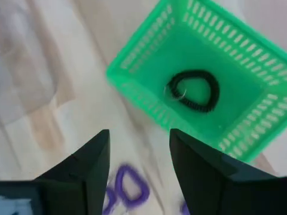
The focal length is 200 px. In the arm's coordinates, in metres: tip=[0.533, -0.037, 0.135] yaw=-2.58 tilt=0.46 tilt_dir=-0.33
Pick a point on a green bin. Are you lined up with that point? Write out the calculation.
Green bin: at (240, 92)
Going straight down, the gripper lands at: (161, 125)
Offset right in the picture ≈ 0.080 m
Offset up in the picture ≈ 0.033 m
Picture right, in the arm's axes = (cos(yaw), sin(yaw)) = (cos(-2.58), sin(-2.58)) = (-0.846, -0.533)
Picture up, in the arm's axes = (-sin(yaw), cos(yaw)) = (0.533, -0.846)
Move = offset right × picture right + offset up × picture up = 0.080 × (-0.846, -0.533) + 0.033 × (0.533, -0.846) = (-0.050, -0.071) m
Goal = tip + move = (0.533, -0.037) + (-0.050, -0.071) = (0.483, -0.108) m
Length of the move = √((-0.050)² + (-0.071)²) = 0.087 m
Lined up (within 0.02 m)? 0.087 ≥ 0.02, so no
